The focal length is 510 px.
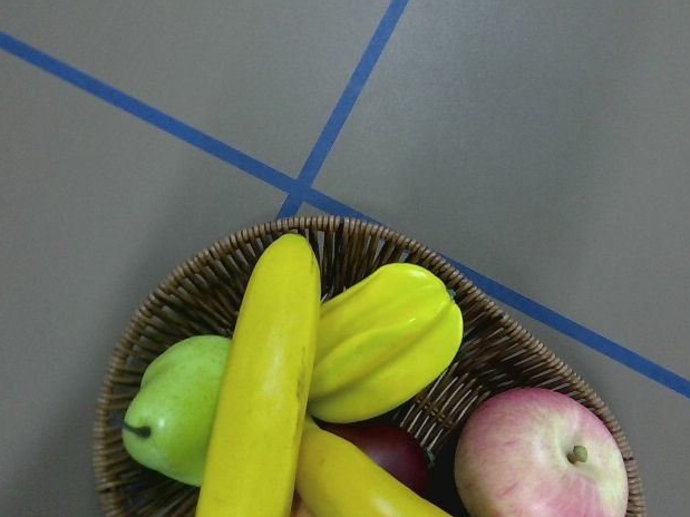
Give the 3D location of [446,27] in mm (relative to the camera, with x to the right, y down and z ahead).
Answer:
(67, -154, 340)

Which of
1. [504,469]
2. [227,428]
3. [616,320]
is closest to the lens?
[227,428]

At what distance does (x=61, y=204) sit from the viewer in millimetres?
316

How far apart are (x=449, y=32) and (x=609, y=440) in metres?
0.26

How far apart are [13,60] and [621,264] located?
1.344 ft

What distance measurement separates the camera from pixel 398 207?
32.8 centimetres

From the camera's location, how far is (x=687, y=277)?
33.5 cm

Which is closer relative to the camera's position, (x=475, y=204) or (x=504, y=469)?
(x=504, y=469)

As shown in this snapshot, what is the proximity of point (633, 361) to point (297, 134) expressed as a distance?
0.26 meters

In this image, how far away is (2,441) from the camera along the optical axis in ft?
0.99

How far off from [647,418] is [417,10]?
30.3 cm

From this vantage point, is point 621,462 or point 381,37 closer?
point 621,462

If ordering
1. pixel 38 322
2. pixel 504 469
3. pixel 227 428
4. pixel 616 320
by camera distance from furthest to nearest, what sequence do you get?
pixel 616 320 > pixel 38 322 > pixel 504 469 > pixel 227 428

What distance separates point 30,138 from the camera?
319 millimetres

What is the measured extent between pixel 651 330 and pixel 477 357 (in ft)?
0.40

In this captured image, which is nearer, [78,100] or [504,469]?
[504,469]

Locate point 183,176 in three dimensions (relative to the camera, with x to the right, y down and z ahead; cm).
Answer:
(-10.1, -5.1, 32.2)

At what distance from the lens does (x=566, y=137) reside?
0.34 meters

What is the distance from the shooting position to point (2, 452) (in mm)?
302

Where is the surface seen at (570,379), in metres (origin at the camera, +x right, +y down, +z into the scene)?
(0.123, 0.066, 0.280)

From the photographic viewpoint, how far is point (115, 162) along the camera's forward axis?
320 mm

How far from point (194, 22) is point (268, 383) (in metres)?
0.24

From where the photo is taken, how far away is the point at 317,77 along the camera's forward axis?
0.33 metres
